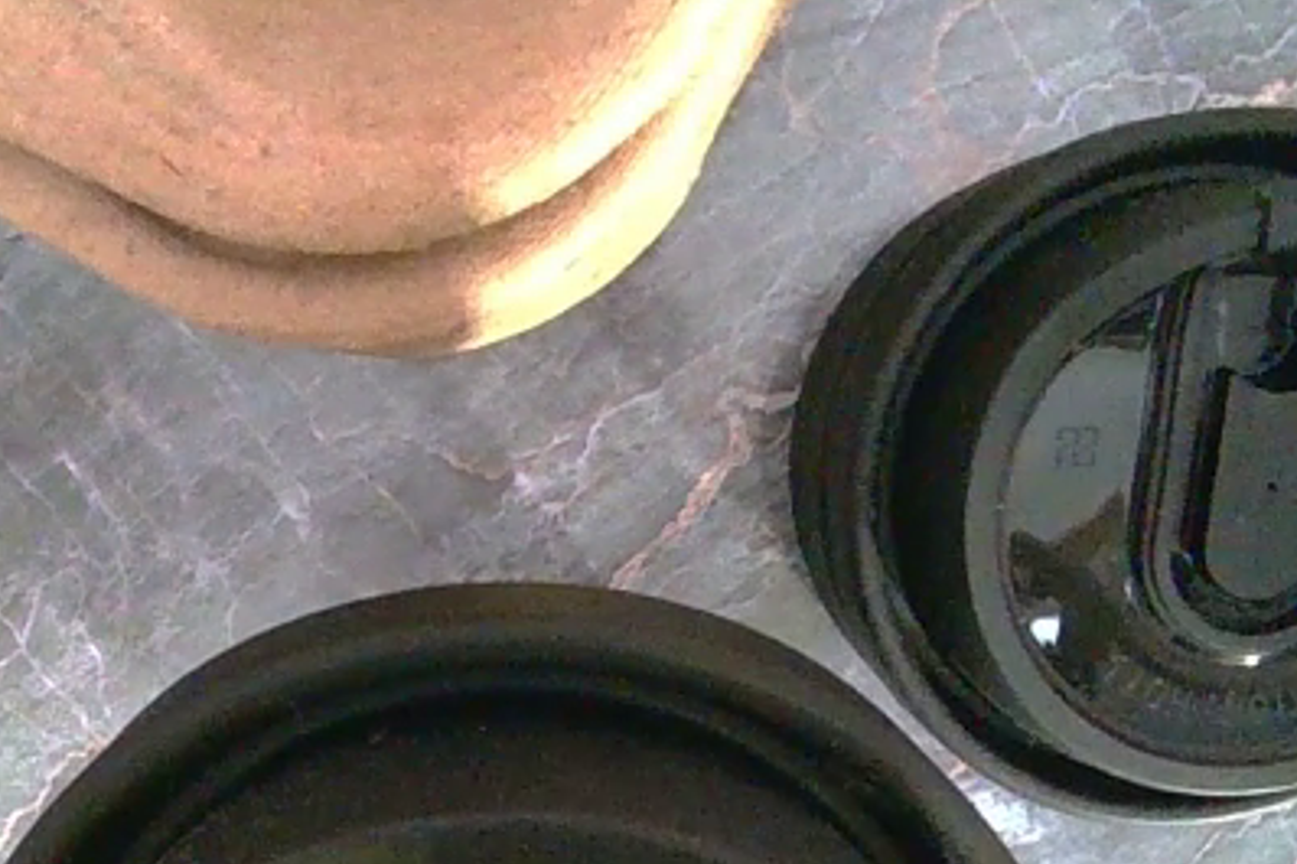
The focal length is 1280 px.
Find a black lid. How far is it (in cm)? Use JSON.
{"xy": [1168, 432], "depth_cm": 14.2}
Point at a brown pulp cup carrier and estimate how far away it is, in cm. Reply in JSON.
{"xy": [363, 83], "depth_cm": 10.1}
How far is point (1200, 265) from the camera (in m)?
0.135
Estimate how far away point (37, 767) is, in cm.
20.7
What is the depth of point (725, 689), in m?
0.089
